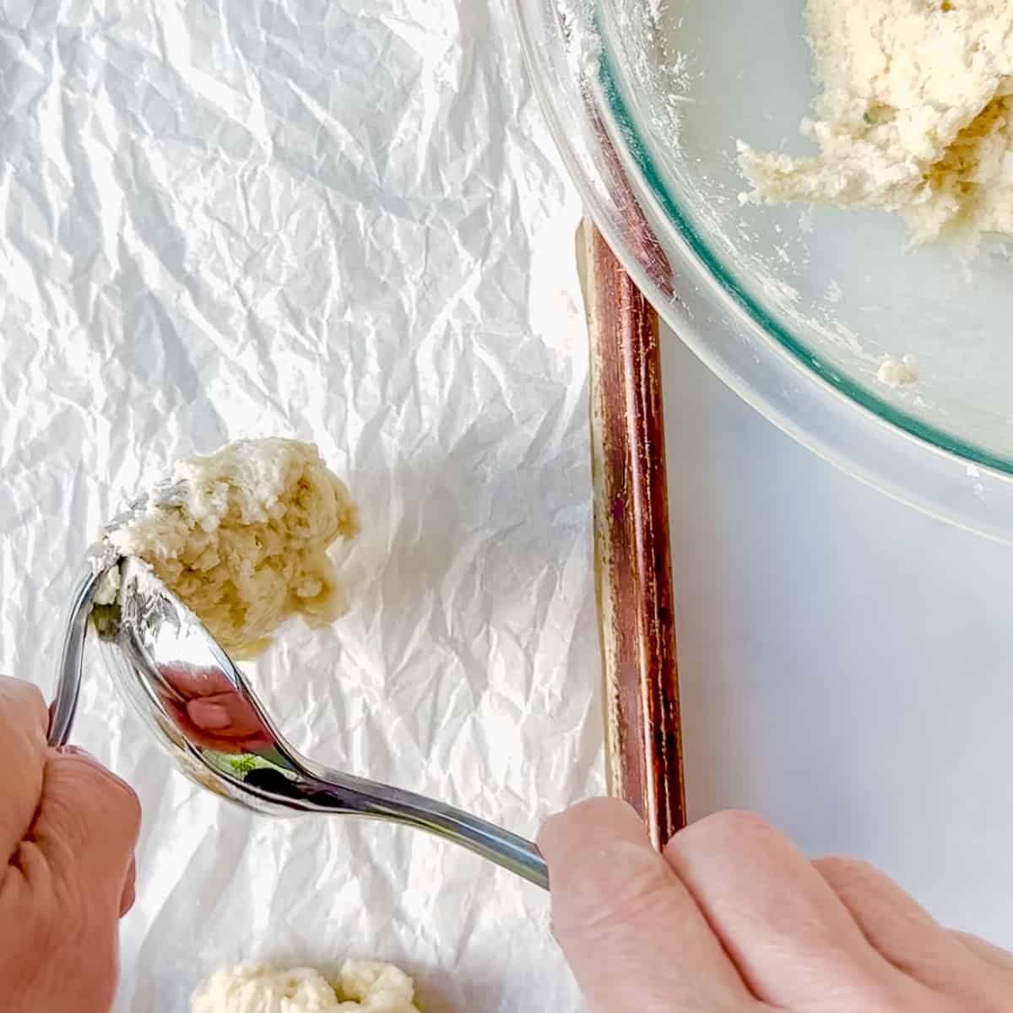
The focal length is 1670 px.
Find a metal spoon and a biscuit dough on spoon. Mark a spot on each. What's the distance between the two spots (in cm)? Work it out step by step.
Metal spoon: pixel (237, 723), depth ≈ 30.8 cm
Biscuit dough on spoon: pixel (248, 540), depth ≈ 33.8 cm
Gap in the image plane ≈ 3.3 cm
Depth gap = 33.8 − 30.8 = 3.0 cm
Straight-line distance = √(gap in the image plane² + depth gap²) = √(3.3² + 3.0²) = 4.5 cm
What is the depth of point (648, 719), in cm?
34.5
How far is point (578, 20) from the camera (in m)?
0.31
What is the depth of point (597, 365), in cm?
37.4
